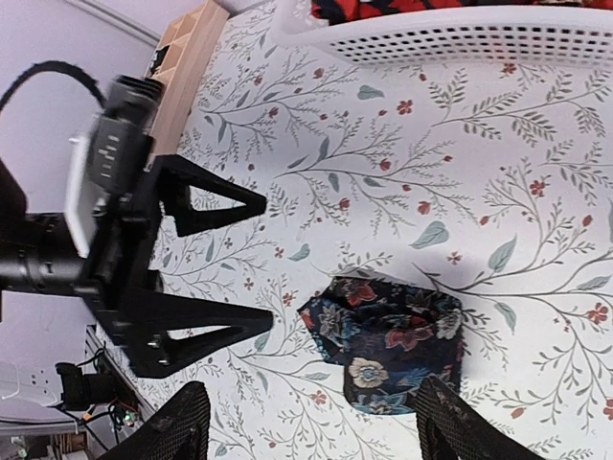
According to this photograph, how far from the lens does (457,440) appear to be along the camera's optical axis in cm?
6.2

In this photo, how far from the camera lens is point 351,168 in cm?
30.8

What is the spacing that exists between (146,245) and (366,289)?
17.2 centimetres

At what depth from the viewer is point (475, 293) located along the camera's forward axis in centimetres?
22.3

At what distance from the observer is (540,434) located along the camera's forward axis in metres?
0.167

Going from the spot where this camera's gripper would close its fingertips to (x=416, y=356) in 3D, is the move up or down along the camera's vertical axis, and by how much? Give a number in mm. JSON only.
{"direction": "down", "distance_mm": 26}

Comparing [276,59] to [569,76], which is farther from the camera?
[276,59]

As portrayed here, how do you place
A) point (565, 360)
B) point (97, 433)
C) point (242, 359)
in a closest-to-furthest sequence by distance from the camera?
point (565, 360)
point (242, 359)
point (97, 433)

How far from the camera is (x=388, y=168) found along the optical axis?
0.286 m

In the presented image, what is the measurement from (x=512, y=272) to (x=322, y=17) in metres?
0.278

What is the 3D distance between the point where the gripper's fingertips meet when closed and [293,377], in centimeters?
23.2

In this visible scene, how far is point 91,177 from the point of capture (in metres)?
0.132

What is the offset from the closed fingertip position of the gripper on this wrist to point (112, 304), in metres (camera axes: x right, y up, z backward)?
(-0.107, 0.011, -0.058)

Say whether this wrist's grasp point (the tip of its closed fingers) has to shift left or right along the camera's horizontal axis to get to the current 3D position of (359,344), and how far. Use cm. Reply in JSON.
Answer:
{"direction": "right", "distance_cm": 3.1}

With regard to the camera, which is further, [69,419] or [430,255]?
[69,419]

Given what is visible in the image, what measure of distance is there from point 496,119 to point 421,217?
10.8 cm

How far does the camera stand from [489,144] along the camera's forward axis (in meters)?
0.234

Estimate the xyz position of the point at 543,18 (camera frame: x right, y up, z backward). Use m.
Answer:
(0.135, 0.120, -0.126)

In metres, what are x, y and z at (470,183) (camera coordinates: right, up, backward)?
(0.131, 0.036, -0.240)

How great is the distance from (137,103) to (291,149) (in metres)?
0.244

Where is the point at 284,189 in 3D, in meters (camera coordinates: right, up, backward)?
(-0.025, 0.042, -0.353)

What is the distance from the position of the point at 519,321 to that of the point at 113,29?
0.916 metres

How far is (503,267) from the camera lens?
0.704 feet

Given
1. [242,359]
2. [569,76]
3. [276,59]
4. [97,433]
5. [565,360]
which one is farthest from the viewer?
[97,433]

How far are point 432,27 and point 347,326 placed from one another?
0.204m

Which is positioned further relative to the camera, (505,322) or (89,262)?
(505,322)

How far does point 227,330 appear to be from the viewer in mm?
176
